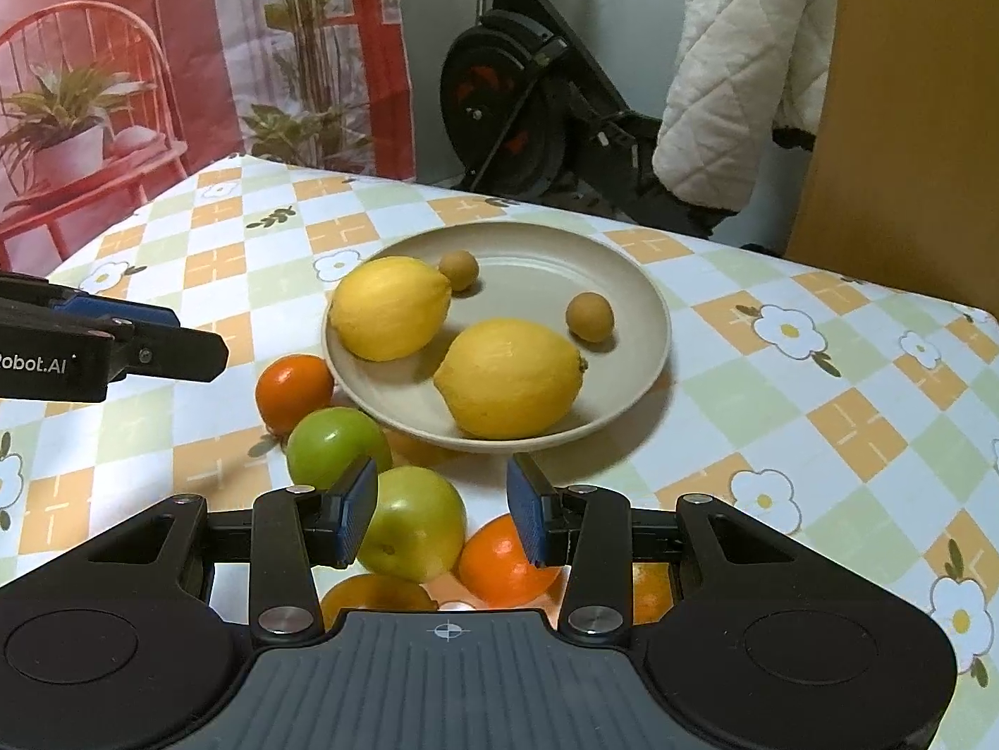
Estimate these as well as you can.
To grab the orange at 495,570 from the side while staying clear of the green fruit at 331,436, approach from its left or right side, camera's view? right
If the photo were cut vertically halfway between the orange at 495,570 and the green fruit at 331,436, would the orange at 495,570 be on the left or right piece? right
